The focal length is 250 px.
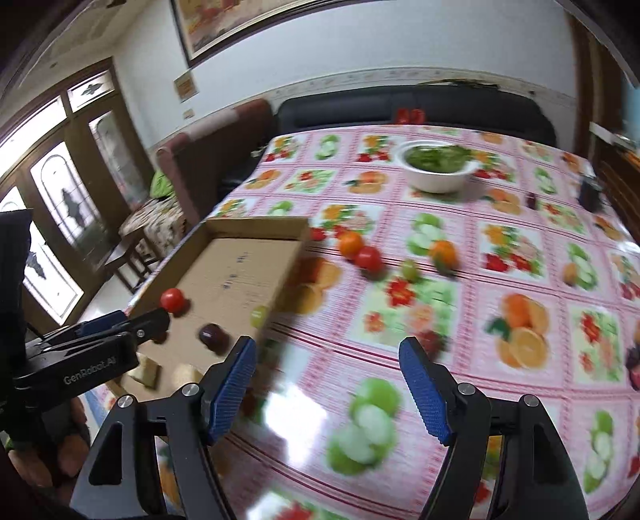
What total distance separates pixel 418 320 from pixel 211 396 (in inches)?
7.81

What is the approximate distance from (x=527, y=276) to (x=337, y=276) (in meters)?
0.234

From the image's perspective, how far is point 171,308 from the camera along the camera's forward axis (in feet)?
0.888

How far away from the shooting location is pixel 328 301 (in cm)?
26.3

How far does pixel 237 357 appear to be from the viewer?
3.86 inches

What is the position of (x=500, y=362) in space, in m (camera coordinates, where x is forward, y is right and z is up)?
(0.171, 0.156, -0.078)

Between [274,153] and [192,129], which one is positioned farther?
[192,129]

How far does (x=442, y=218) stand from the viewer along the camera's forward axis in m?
0.315

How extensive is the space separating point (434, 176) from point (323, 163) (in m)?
0.270

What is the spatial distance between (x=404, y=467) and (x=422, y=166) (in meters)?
0.387

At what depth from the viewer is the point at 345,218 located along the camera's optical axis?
0.360m

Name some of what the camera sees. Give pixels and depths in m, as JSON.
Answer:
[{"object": "fruit-print tablecloth", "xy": [460, 348], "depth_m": 0.192}, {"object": "white bowl", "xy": [436, 182], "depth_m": 0.325}]

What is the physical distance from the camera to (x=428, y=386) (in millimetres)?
81

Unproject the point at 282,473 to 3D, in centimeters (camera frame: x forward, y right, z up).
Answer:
(14.5, -3.5, -15.6)

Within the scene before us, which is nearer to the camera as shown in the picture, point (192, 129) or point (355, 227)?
point (355, 227)

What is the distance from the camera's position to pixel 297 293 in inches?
11.02

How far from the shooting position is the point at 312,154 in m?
0.520

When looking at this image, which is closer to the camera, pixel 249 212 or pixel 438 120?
pixel 249 212
